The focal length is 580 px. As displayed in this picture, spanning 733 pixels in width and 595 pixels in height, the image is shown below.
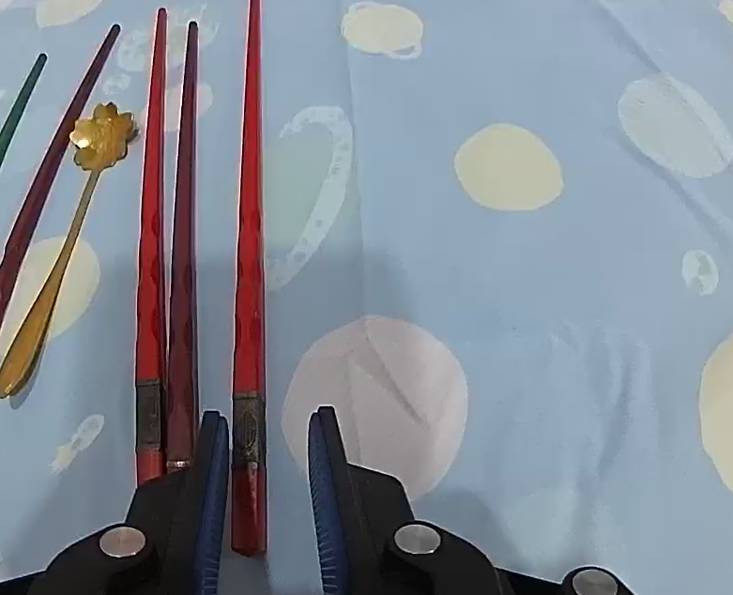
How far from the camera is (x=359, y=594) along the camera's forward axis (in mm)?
71

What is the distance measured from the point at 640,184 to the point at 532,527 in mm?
111

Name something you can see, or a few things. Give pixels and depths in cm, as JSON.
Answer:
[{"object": "dark red chopstick", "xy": [7, 267], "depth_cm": 17.6}]

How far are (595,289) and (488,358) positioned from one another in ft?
0.12

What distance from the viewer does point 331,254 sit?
0.547 ft

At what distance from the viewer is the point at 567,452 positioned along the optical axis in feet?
0.43

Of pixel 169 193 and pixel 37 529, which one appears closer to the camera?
pixel 37 529

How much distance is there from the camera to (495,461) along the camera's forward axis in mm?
133

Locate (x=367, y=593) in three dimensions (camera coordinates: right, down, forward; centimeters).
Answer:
(0.1, 4.0, 7.2)

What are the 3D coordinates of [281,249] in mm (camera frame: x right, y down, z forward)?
(-25, -14, 170)

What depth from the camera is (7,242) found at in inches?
7.18

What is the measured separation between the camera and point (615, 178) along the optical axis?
0.566 ft

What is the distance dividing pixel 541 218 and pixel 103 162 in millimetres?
154

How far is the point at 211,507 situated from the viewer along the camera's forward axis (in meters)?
0.09

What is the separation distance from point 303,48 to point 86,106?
0.10m

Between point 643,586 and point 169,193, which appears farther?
point 169,193

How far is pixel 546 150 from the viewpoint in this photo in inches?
7.10

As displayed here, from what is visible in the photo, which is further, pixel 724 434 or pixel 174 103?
pixel 174 103
